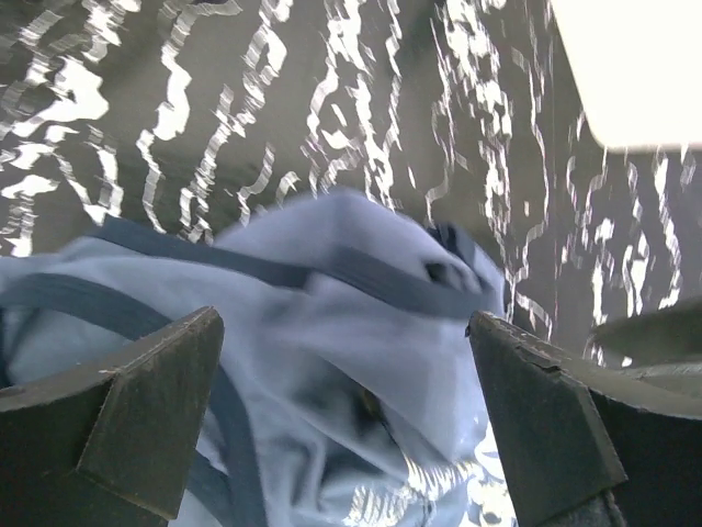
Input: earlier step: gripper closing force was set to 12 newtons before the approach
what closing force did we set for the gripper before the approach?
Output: the closing force was set to 12 newtons.
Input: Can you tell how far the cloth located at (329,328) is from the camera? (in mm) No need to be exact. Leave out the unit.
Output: 190
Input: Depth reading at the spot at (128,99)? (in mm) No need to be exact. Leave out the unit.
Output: 265
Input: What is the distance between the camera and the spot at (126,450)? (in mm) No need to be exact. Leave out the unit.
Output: 83
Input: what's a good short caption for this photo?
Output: gripper over crumpled blue-grey fabric
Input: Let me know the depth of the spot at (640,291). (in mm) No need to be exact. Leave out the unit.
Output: 365
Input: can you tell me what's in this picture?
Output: two dark gripper fingers are over a crumpled blue-grey fabric item with darker bands, lying by a shiny dark surface with wavy white reflections, and there's a plain white shape in the top right corner.
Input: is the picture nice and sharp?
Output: no, it's a bit blurry
